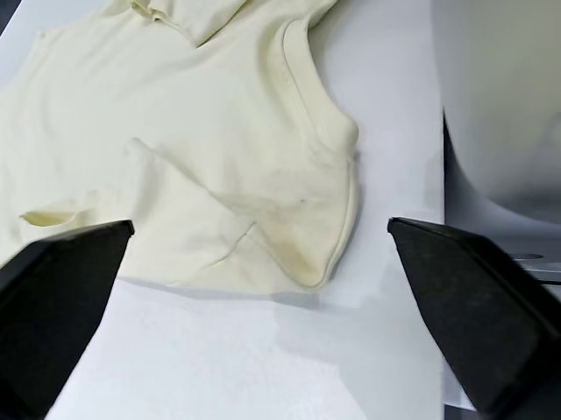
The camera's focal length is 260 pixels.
From the camera's viewpoint, the closer of the spot at 130,86 and the spot at 217,302 is the spot at 217,302.
The real-world distance between the spot at 134,15 and the spot at 217,302 is approximately 14 inches.
The spot at 271,335 and the spot at 130,86 are 11 inches apart.
